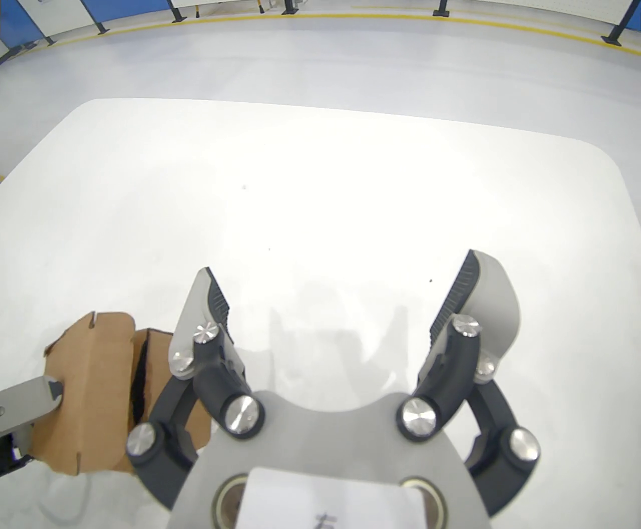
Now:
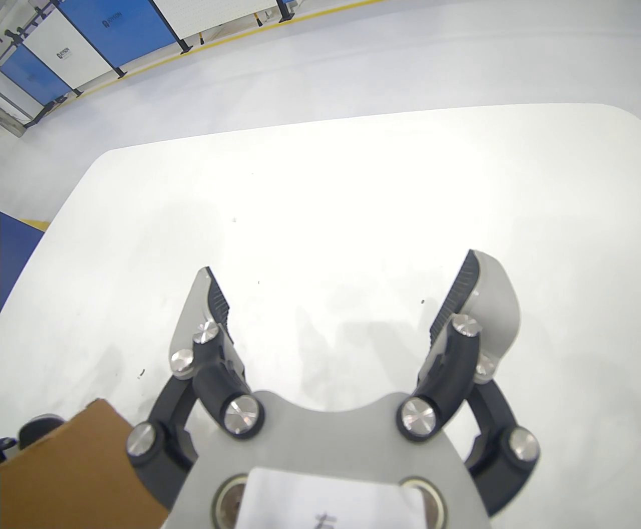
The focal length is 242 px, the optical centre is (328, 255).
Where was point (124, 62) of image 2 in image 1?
[108, 18]
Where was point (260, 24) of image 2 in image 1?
[262, 11]
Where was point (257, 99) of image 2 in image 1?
[249, 85]
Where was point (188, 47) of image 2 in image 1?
[181, 17]
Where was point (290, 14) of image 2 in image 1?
[294, 9]
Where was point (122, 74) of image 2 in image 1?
[103, 30]
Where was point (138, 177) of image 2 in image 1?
[130, 135]
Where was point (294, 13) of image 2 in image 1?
[298, 9]
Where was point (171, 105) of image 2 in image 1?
[154, 73]
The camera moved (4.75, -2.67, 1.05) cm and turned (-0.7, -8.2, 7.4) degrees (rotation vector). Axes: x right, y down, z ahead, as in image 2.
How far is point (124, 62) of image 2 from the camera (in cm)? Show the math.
Same point in image 1: (108, 18)
Lens distortion: too large to triangulate
Depth by eye ≈ 331.4 cm
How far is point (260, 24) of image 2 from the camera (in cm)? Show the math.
Same point in image 1: (262, 11)
Lens distortion: too large to triangulate
Depth by eye ≈ 263.3 cm
